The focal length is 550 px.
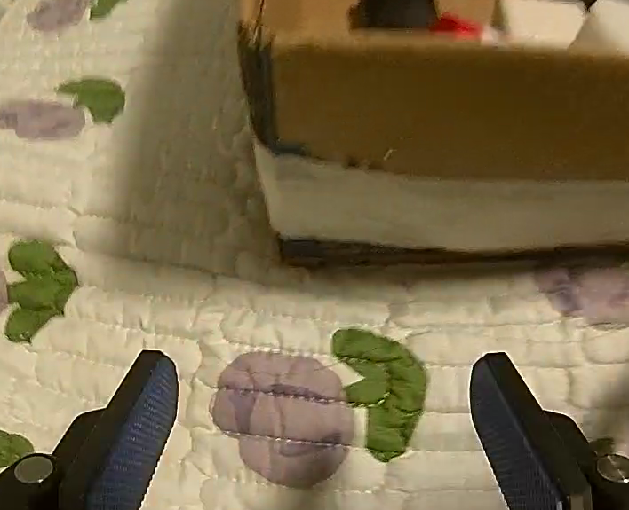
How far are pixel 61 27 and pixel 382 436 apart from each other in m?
0.276

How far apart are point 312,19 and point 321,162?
16.0cm

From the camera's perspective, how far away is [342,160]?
139mm

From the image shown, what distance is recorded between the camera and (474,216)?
0.534 feet

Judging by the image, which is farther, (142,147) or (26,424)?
(142,147)

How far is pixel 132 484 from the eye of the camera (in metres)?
0.088

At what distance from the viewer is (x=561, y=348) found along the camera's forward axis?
0.591 feet

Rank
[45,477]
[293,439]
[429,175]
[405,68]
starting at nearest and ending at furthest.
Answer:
[45,477] → [405,68] → [429,175] → [293,439]

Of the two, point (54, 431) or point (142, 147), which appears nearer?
point (54, 431)

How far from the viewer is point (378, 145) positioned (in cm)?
13.4

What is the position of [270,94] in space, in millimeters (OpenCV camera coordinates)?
(-10, -36, 121)

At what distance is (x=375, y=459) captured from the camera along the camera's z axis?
17.1 cm

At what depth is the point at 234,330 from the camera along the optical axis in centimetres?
18.7

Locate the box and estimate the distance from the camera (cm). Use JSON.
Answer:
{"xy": [520, 121], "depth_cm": 12.4}

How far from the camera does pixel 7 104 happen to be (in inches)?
9.06

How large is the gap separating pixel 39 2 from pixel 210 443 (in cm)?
29.4

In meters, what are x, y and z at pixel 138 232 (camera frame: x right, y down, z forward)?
(-0.067, -0.008, 0.200)

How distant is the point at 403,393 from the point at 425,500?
0.122 feet
